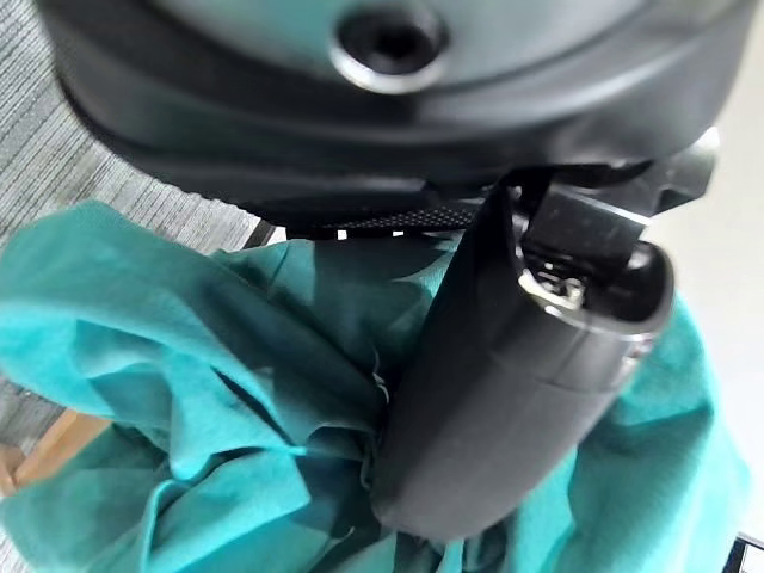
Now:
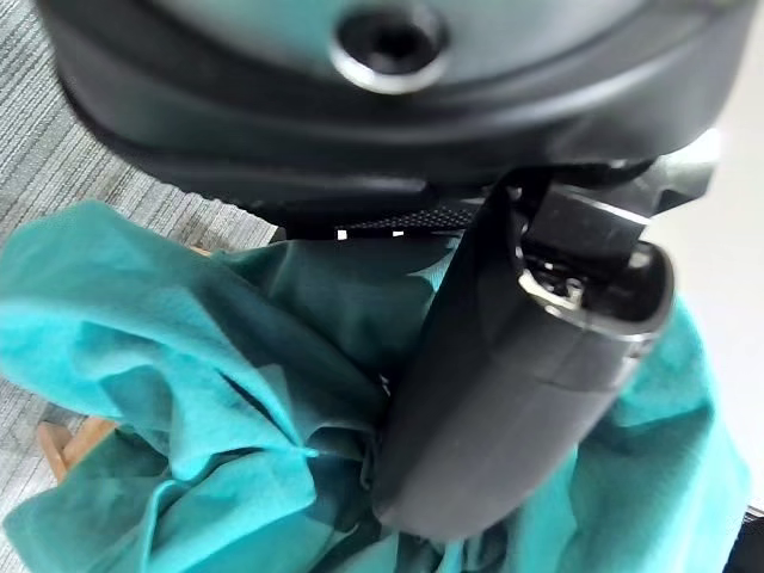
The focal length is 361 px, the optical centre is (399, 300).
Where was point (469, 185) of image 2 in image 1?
on the gripper
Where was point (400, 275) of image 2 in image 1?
moved
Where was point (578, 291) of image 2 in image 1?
on the gripper
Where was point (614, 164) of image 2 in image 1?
on the gripper
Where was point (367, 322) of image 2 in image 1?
moved
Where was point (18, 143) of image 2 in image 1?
out of view
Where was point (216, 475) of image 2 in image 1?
moved
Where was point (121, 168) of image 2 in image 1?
[80, 175]
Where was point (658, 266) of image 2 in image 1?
on the gripper
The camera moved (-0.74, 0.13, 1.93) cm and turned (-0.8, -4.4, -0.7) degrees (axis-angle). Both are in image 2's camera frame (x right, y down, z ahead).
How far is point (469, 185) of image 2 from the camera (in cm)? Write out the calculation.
Match in image 1: it moves with the camera, so can't triangulate
Depth by eye ~ 6.4 cm
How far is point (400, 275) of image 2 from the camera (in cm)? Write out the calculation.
Match in image 1: it moved, so can't triangulate
Depth by eye ~ 8.8 cm
